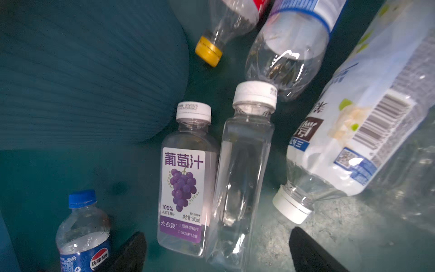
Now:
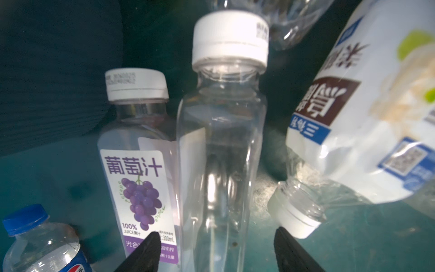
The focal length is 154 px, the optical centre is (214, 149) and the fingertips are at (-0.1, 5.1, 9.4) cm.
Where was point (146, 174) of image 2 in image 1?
[190, 167]
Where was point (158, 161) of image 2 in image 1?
[201, 158]
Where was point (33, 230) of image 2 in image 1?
[84, 209]
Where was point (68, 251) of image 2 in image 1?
[100, 236]
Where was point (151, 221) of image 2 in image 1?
[185, 204]
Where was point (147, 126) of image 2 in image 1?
[197, 135]
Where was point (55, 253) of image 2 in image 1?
[91, 235]
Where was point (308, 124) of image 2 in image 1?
[298, 141]
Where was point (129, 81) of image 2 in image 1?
[193, 109]
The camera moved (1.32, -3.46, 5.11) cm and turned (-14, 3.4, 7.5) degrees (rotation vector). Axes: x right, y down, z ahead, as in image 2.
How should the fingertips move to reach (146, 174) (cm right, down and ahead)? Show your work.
Match in image 1: (190, 167)
Lens distortion: small
Corrected for the turn = (190, 167) rotated by (14, -3.4, -7.5) degrees = (181, 133)
Disparity in y = 133 − 174 = -41 px
Pixels from centre = 133 − 149 = -16 px
Depth = (focal length × move down − pixels from centre × move ahead) ÷ disparity = (154 × (-3.46) − (-16) × 5.11) ÷ (-41) = (-532.84 − (-81.76)) ÷ (-41) = -451.08 ÷ (-41) = 11.0 cm
Right of the camera ≈ -4.9 cm
Down from the camera ≈ 1.6 cm
Offset = (right, down, depth) − fingertips = (-4.9, 1.6, 11.0) − (-0.1, 5.1, 9.4) = (-4.8, -3.5, 1.6) cm
Between the fingers? no
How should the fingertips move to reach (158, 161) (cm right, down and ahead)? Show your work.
Match in image 1: (201, 158)
Lens distortion: small
Corrected for the turn = (201, 158) rotated by (14, -3.4, -7.5) degrees = (190, 122)
Disparity in y = 122 − 161 = -39 px
Pixels from centre = 122 − 149 = -27 px
Depth = (focal length × move down − pixels from centre × move ahead) ÷ disparity = (154 × (-3.46) − (-27) × 5.11) ÷ (-39) = (-532.84 − (-137.97)) ÷ (-39) = -394.87 ÷ (-39) = 10.1 cm
Right of the camera = (x − centre x) × depth ÷ focal length = (158 − 214) × 10.1 ÷ 154 = -3.7 cm
Down from the camera = (y − centre y) × depth ÷ focal length = (161 − 149) × 10.1 ÷ 154 = 0.8 cm
Offset = (right, down, depth) − fingertips = (-3.7, 0.8, 10.1) − (-0.1, 5.1, 9.4) = (-3.6, -4.3, 0.7) cm
Between the fingers? no
